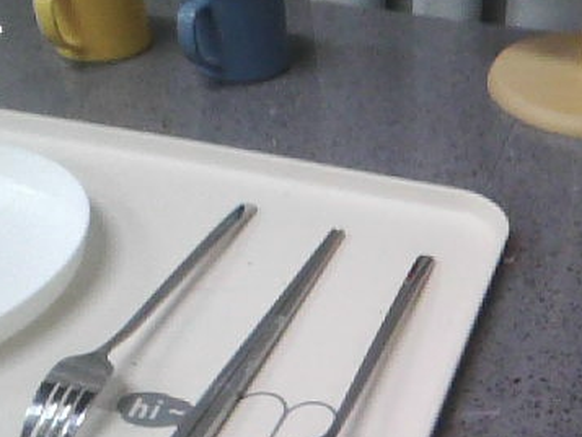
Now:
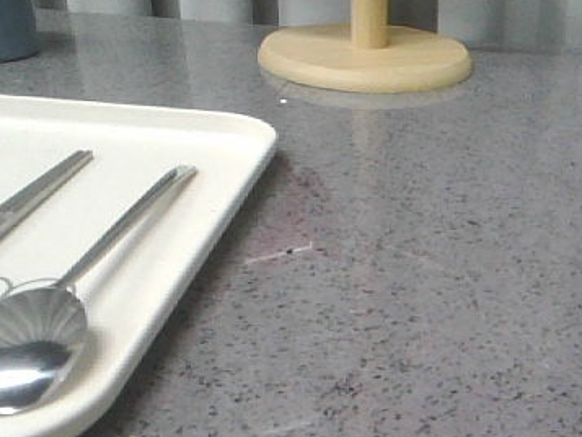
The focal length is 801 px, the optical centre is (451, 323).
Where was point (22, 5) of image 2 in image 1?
[275, 25]
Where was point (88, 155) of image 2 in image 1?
[341, 235]
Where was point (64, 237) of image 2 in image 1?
[325, 345]
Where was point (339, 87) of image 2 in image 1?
[566, 132]
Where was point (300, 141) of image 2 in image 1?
[527, 214]
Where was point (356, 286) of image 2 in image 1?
[577, 436]
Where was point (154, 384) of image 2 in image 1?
out of view
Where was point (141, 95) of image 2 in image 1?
[380, 138]
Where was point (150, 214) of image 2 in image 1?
[395, 319]
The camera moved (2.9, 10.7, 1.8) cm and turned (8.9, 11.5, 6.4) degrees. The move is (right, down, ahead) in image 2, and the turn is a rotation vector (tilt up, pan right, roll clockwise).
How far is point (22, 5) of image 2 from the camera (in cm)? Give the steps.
In image 1: (275, 25)
Lens distortion: small
With the camera's turn undone = (275, 25) rotated by (-8.9, -11.5, -6.4) degrees = (81, 175)
Parallax in y = 175 - 5 = 170 px
Pixels from centre = 175 - 323 = -148 px
Depth = (focal length · move down - pixels from centre · move ahead) / parallax = (801 · 10.7 - (-148) · 1.8) / 170 = (8570.7 - (-266.4)) / 170 = 8837.1 / 170 = 52.0 cm
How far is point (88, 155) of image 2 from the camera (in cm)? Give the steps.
In image 1: (341, 235)
Lens distortion: small
With the camera's turn undone = (341, 235) rotated by (-8.9, -11.5, -6.4) degrees = (168, 381)
Parallax in y = 381 - 155 = 226 px
Pixels from centre = 381 - 323 = 58 px
Depth = (focal length · move down - pixels from centre · move ahead) / parallax = (801 · 10.7 - 58 · 1.8) / 226 = (8570.7 - 104.4) / 226 = 8466.3 / 226 = 37.5 cm
